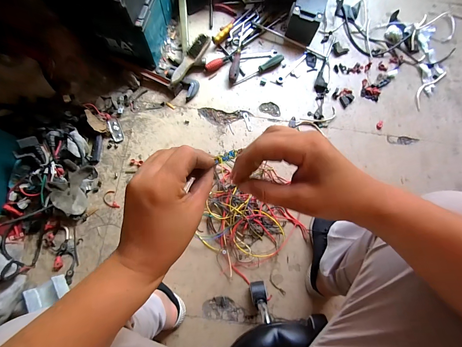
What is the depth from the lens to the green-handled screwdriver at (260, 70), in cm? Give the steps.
Opposite edges: (237, 85), (281, 54)
Actual size across the line of sight ≈ 18.0 cm
Size in pixels = √((281 − 237)² + (85 − 54)²) = 54 px
Focal length ≈ 240 px
Depth = focal length × actual size / size in pixels = 240 × 18.0 / 54 = 80.0 cm
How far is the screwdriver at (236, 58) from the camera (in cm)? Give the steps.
Opposite edges: (244, 24), (229, 79)
Actual size across the line of sight ≈ 19.2 cm
Size in pixels = √((244 − 229)² + (79 − 24)²) = 57 px
Depth = focal length × actual size / size in pixels = 240 × 19.2 / 57 = 80.8 cm
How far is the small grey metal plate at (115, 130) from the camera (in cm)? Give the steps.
Opposite edges: (110, 118), (120, 142)
Actual size across the line of sight ≈ 8.0 cm
Size in pixels = √((120 − 110)² + (142 − 118)²) = 26 px
Depth = focal length × actual size / size in pixels = 240 × 8.0 / 26 = 73.8 cm
